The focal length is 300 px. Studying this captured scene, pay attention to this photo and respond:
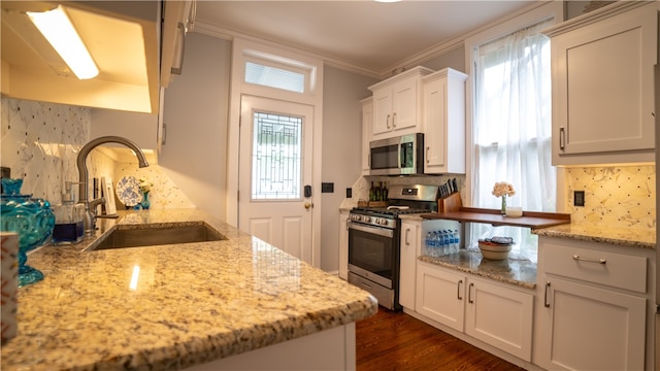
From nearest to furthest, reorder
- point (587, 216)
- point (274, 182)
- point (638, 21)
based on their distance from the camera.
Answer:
1. point (638, 21)
2. point (587, 216)
3. point (274, 182)

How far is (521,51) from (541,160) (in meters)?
0.96

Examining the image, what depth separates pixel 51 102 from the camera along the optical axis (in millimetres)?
946

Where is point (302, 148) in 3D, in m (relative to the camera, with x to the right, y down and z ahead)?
(-0.31, -0.42, 3.44)

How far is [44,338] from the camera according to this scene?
0.39 metres

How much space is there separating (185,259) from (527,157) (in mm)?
2646

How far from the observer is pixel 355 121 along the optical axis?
3.86 m

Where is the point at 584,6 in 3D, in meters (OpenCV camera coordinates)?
(1.85, -1.30, 2.20)

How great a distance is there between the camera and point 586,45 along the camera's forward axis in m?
1.86

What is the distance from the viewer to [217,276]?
0.66 m

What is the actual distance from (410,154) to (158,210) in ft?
7.68

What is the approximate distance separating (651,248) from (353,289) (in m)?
1.65

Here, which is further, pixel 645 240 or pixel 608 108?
pixel 608 108

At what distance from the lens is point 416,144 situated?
9.78 feet

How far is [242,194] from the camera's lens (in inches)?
122

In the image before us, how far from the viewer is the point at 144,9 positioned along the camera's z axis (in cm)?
50

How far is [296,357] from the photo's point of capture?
1.66 feet

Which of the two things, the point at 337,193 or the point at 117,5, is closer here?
the point at 117,5

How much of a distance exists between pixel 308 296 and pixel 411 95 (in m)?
2.88

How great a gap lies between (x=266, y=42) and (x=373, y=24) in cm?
113

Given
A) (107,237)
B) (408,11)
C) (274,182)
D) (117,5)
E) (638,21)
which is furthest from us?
(274,182)

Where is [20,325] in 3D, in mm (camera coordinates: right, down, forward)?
(-434, 196, 425)

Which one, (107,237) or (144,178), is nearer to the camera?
(107,237)
